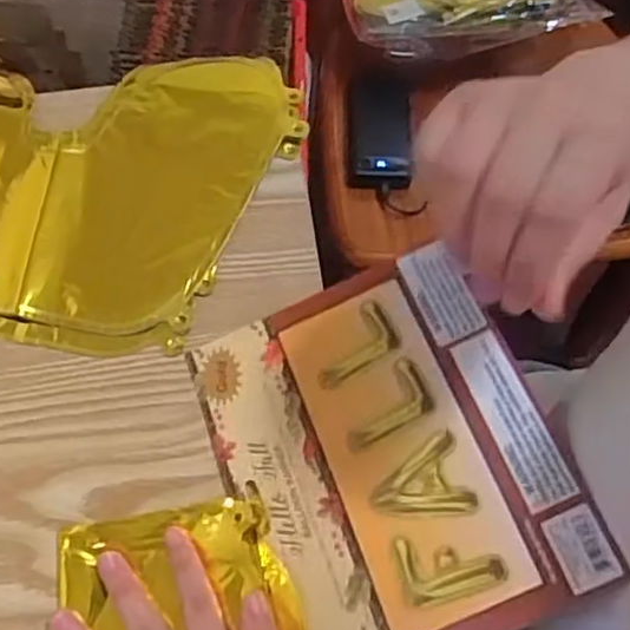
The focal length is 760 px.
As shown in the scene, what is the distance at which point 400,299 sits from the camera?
0.42 m

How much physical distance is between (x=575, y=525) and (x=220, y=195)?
0.28 m

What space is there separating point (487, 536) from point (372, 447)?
0.229 feet

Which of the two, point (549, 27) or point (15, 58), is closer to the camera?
point (15, 58)

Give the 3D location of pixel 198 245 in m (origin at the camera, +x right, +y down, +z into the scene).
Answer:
(-0.073, -0.044, 0.469)

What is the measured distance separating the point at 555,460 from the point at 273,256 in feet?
0.67

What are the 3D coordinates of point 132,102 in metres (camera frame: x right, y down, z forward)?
(-0.129, -0.150, 0.516)

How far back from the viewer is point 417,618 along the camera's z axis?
36.1 centimetres

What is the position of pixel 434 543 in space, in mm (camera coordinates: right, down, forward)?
(56, 107, 372)

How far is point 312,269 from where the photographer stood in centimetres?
47.1

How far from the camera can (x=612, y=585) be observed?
32.9cm

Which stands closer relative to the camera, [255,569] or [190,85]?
[255,569]

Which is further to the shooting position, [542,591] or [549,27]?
[549,27]

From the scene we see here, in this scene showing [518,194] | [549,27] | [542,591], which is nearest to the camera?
[518,194]

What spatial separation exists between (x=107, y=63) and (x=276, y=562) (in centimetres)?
64.3

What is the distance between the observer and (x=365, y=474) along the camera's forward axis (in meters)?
0.40

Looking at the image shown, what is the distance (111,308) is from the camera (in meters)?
0.45

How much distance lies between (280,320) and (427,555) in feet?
0.48

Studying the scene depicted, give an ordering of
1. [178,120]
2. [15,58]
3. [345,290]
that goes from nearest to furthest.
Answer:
1. [345,290]
2. [178,120]
3. [15,58]

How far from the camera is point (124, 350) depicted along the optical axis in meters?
0.44

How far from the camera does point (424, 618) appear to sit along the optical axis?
14.18 inches

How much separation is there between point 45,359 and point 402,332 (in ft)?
0.68

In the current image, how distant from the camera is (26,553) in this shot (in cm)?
39.7
